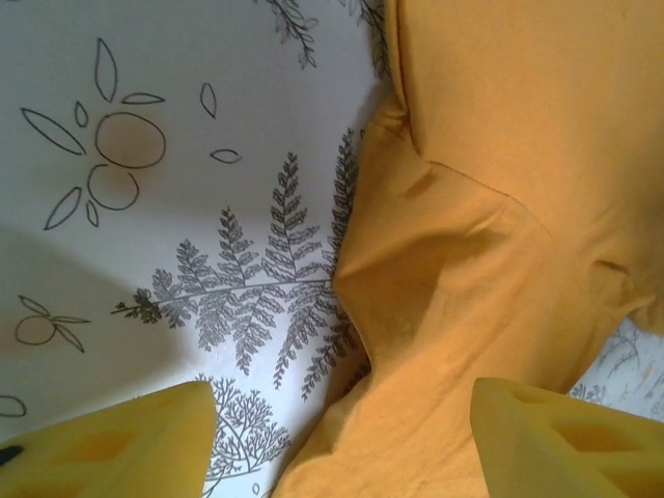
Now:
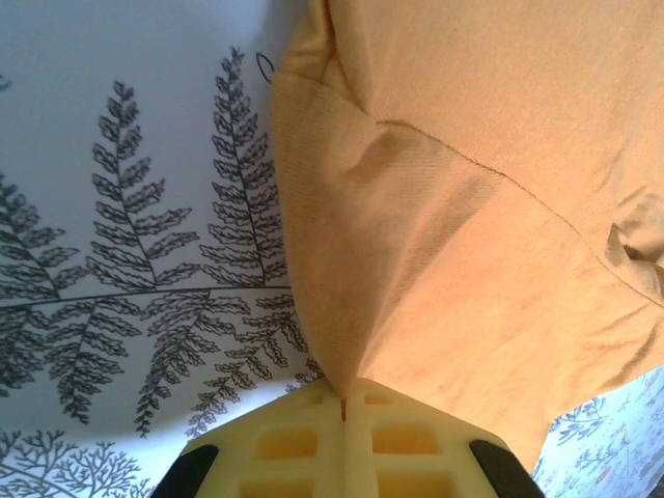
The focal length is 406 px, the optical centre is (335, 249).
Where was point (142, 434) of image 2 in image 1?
[276, 386]
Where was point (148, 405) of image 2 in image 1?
[282, 364]
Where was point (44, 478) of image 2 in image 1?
[219, 414]
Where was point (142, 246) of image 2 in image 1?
[291, 251]
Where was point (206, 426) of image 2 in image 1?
[314, 384]
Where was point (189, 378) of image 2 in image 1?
[307, 345]
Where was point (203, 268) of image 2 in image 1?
[323, 266]
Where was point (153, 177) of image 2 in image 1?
[301, 207]
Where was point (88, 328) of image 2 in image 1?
[257, 306]
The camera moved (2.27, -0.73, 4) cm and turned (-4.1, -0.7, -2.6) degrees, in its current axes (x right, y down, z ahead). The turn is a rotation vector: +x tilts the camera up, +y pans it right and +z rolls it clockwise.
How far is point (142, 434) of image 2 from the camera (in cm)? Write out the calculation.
In image 1: (276, 386)
Lens distortion: small
With the camera's turn undone = (276, 386) rotated by (4.1, 0.7, 2.6) degrees = (277, 352)
Parallax in x = 277 - 142 = 135 px
Pixels from centre = 277 - 335 = -58 px
Depth = (focal length · move right - pixels from centre · move ahead) / parallax = (406 · 2.27 - (-58) · 4) / 135 = (921.62 - (-232)) / 135 = 1153.62 / 135 = 8.5 cm
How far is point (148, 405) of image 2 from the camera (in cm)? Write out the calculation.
In image 1: (282, 364)
Lens distortion: small
With the camera's turn undone = (282, 364) rotated by (4.1, 0.7, 2.6) degrees = (283, 331)
Parallax in x = 283 - 148 = 135 px
Pixels from centre = 283 - 335 = -52 px
Depth = (focal length · move right - pixels from centre · move ahead) / parallax = (406 · 2.27 - (-52) · 4) / 135 = (921.62 - (-208)) / 135 = 1129.62 / 135 = 8.4 cm
